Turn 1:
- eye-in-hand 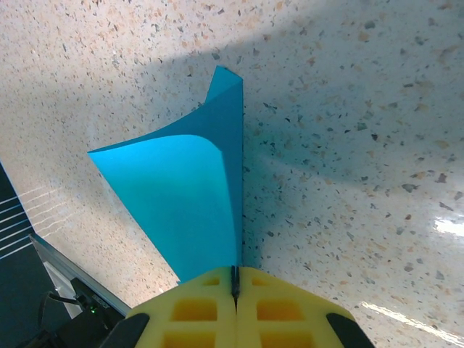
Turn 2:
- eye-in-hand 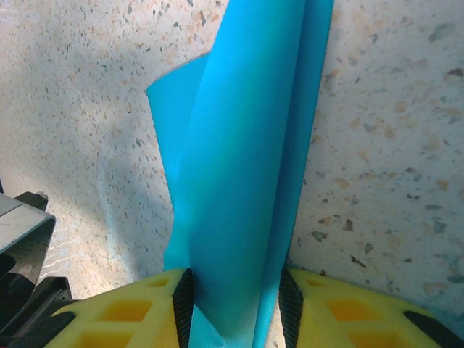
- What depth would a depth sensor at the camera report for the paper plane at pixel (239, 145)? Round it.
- about 8cm
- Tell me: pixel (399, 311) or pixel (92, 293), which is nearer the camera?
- pixel (399, 311)
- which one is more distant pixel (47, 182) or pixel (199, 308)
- pixel (47, 182)
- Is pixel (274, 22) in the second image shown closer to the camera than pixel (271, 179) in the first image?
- yes
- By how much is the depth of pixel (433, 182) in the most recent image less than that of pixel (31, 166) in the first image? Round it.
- 33cm
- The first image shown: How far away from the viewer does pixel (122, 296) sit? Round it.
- about 36cm
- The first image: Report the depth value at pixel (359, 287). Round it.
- about 13cm
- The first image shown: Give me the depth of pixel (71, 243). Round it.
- about 42cm
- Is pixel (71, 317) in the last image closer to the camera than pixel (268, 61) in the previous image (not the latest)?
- yes
